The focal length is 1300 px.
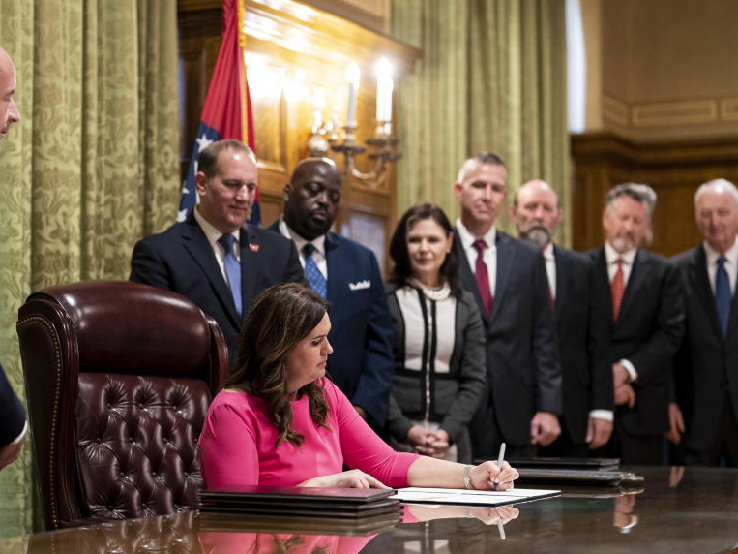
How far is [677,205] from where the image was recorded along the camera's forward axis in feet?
30.3

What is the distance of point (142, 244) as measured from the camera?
3746 millimetres

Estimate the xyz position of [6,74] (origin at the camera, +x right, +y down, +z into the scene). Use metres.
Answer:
(-0.72, -0.40, 2.53)

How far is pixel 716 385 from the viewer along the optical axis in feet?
18.0

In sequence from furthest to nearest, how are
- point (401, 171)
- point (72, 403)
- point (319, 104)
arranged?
point (401, 171)
point (319, 104)
point (72, 403)

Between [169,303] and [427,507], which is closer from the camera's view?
[427,507]

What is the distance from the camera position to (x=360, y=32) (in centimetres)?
599

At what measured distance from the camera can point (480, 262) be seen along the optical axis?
4.67 m

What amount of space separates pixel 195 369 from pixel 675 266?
2977 mm

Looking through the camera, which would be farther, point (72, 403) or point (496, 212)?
point (496, 212)

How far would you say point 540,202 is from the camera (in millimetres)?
5586

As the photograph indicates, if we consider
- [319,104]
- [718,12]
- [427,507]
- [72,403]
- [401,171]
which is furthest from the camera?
[718,12]

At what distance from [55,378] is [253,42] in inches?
116

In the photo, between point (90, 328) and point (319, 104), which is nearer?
point (90, 328)

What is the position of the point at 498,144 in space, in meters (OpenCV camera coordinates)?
(0.75, -0.77, 7.64)

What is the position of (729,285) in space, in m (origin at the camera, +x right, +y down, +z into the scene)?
(1.51, 0.04, 5.57)

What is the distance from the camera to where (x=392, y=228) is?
21.2 ft

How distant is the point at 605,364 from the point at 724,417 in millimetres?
642

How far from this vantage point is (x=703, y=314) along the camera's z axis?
5.54 meters

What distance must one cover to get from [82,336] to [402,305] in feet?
5.42

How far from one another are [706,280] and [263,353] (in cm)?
335

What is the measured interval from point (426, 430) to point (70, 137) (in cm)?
154

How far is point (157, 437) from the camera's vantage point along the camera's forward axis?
2895mm
